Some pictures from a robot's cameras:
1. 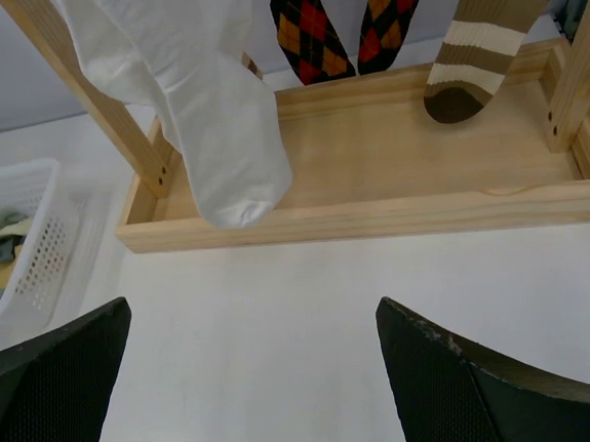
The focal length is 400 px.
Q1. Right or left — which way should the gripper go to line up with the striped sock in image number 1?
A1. right

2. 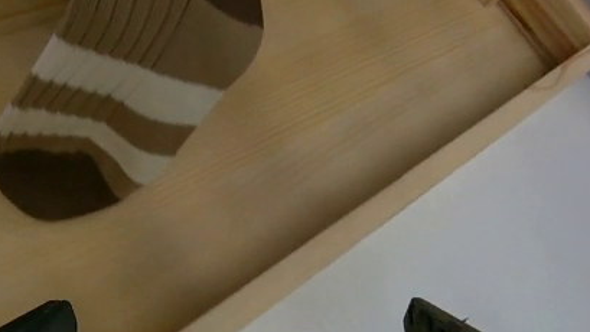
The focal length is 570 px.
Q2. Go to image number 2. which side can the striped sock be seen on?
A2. left

